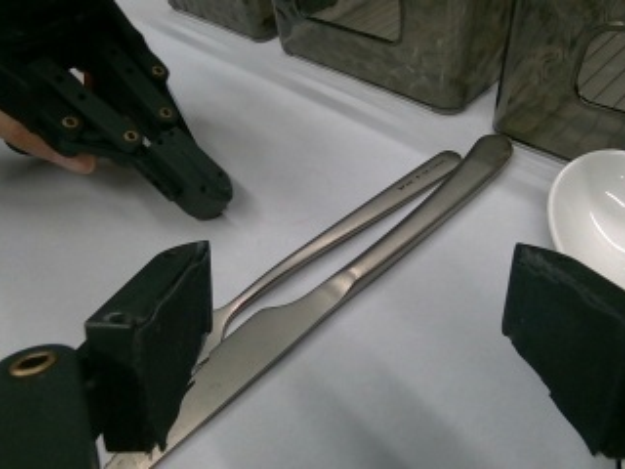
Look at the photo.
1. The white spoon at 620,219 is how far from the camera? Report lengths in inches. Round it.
6 inches.
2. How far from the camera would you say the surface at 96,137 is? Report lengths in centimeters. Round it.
17 centimeters.
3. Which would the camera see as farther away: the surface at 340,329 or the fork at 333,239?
The fork at 333,239.
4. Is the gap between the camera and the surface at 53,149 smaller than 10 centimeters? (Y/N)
N.
